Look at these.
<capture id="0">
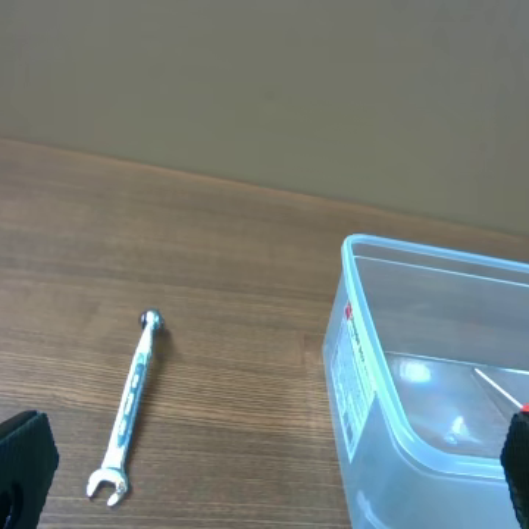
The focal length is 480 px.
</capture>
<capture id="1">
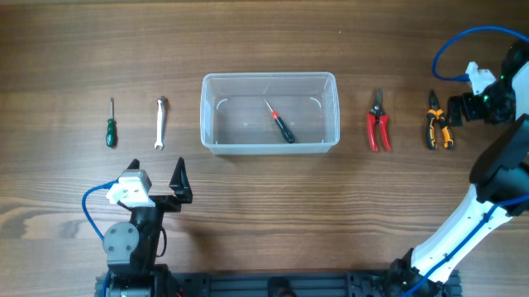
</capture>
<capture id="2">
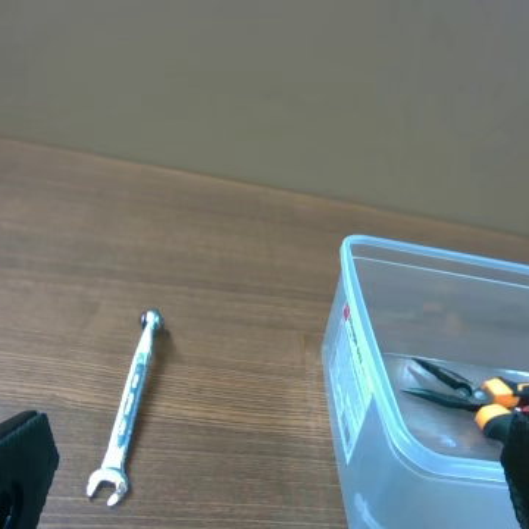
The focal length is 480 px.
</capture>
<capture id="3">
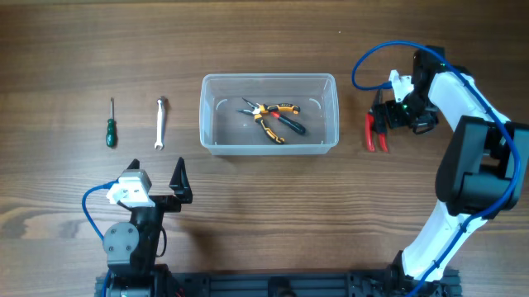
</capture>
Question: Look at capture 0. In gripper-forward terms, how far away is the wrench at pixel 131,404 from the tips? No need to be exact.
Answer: 0.15 metres

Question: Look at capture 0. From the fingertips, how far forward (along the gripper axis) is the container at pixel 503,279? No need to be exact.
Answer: 0.24 metres

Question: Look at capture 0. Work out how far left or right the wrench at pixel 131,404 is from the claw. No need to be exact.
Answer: left by 0.09 metres

